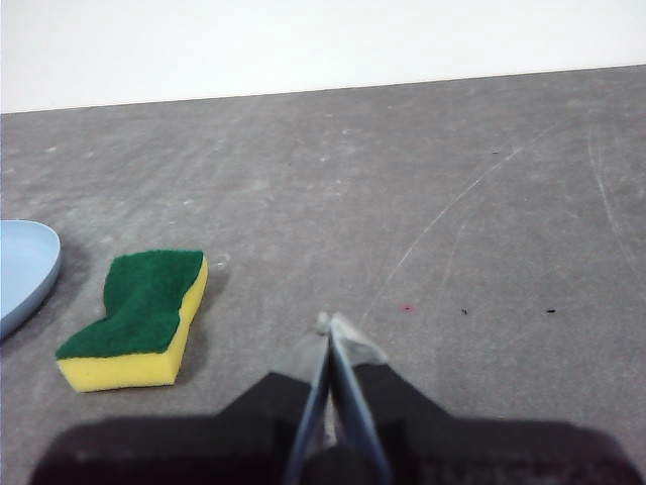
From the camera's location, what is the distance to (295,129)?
0.62 meters

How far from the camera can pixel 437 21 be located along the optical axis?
2.274 ft

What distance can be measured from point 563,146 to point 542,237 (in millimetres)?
183

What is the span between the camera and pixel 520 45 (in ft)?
2.29

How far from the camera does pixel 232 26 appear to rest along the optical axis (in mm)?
733

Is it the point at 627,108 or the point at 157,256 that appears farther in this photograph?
the point at 627,108

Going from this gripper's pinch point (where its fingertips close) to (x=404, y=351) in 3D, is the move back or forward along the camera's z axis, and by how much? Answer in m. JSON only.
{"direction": "forward", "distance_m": 0.145}

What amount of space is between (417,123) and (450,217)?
0.23 metres

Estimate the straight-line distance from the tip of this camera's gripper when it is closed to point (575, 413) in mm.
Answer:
171

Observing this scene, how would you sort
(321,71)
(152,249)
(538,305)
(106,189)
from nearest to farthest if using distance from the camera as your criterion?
1. (538,305)
2. (152,249)
3. (106,189)
4. (321,71)

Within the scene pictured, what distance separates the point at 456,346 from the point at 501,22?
590 mm

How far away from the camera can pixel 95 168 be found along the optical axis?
57.9cm

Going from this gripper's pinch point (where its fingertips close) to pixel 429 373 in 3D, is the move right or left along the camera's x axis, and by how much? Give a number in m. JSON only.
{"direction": "right", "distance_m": 0.057}

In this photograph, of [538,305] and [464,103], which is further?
[464,103]

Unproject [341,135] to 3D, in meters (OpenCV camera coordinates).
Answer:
(0.014, -0.135, 0.583)

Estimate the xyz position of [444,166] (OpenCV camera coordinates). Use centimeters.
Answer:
(11.9, -7.9, 47.9)

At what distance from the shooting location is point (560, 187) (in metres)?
0.42

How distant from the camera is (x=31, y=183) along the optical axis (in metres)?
0.56

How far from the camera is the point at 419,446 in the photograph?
5.4cm

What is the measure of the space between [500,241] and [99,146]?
1.839 ft

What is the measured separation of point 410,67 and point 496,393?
1.993 ft

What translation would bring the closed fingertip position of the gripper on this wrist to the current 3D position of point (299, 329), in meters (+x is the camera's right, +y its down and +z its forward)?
(-0.021, 0.033, 0.170)

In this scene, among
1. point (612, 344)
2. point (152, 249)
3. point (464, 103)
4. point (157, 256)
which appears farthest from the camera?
point (464, 103)

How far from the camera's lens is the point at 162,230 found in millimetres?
431

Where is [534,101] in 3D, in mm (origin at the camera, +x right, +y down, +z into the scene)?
(269, -185, 606)

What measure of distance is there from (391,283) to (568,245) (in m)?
0.14
